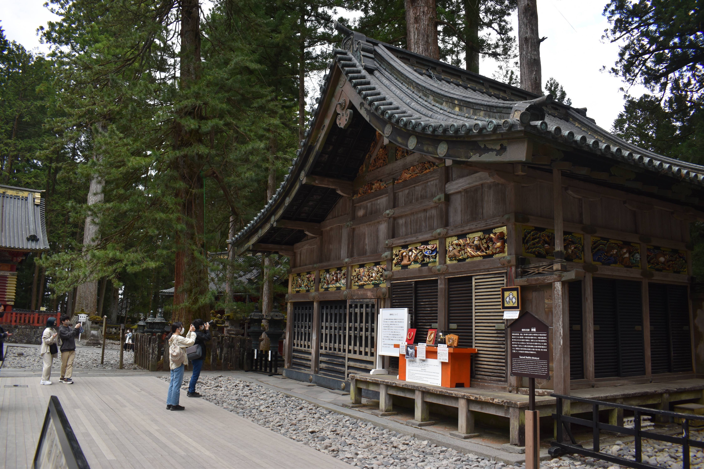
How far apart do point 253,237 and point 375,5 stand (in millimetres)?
10970

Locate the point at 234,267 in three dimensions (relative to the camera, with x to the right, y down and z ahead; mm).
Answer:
(-3982, 1131, 16688)

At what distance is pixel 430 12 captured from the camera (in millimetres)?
14039

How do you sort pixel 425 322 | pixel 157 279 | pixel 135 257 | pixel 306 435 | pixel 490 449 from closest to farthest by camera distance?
pixel 490 449, pixel 306 435, pixel 425 322, pixel 135 257, pixel 157 279

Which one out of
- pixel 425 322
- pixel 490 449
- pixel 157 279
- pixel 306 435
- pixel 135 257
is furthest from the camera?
pixel 157 279

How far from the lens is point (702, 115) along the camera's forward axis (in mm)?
14906

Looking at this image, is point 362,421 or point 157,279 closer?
point 362,421

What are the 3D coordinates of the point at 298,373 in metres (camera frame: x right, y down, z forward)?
(-1.40, 3.64, 12.85)

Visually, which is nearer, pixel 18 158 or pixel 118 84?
pixel 118 84

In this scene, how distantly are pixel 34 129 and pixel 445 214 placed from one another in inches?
1536

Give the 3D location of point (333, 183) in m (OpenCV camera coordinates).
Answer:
(-0.42, -1.15, 11.12)

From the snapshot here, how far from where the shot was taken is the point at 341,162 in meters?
11.0

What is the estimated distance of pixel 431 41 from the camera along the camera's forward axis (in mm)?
13953

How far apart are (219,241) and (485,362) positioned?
1689 centimetres

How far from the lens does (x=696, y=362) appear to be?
30.1 feet

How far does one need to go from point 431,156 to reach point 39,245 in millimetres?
25360

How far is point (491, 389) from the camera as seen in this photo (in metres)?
7.36

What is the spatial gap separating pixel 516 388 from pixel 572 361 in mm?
1055

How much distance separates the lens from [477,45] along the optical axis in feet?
58.9

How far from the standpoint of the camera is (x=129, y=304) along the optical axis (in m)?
51.0

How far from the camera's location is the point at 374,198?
1072cm

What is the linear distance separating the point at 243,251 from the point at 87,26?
720 inches
